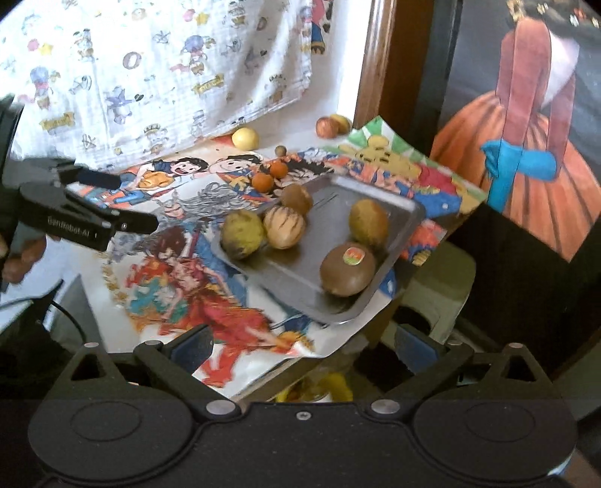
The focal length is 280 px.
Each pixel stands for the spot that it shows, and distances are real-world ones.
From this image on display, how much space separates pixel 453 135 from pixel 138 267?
89.7 cm

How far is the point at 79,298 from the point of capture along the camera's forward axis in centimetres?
25.4

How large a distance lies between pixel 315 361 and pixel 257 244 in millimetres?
149

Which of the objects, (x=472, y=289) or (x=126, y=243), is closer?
(x=126, y=243)

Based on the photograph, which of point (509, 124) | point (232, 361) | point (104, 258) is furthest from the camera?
point (509, 124)

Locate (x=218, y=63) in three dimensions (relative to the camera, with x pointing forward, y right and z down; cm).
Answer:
(43.9, -17.0, -38.8)

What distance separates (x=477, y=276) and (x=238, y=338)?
92.6 centimetres

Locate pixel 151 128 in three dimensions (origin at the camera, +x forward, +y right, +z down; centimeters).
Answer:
(43.9, -29.1, -25.0)

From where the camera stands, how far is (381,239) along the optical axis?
0.35 m

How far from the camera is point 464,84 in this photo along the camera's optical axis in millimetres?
619

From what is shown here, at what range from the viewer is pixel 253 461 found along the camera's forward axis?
0.133ft

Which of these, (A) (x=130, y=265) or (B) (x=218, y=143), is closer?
(A) (x=130, y=265)

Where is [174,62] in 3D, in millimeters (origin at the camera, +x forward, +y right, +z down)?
(385, -238, -364)

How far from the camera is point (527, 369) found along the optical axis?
60 millimetres

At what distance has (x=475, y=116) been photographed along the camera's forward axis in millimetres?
646

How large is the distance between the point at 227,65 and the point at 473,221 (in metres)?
0.84

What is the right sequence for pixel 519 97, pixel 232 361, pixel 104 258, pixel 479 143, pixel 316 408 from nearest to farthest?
pixel 316 408 < pixel 232 361 < pixel 104 258 < pixel 519 97 < pixel 479 143

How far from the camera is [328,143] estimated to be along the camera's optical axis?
68.9 centimetres

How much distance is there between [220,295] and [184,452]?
26.2cm

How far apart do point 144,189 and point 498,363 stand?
53.8 centimetres

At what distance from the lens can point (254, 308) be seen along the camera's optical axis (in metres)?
0.28

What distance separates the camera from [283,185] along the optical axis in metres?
0.49

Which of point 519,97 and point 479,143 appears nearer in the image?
point 519,97
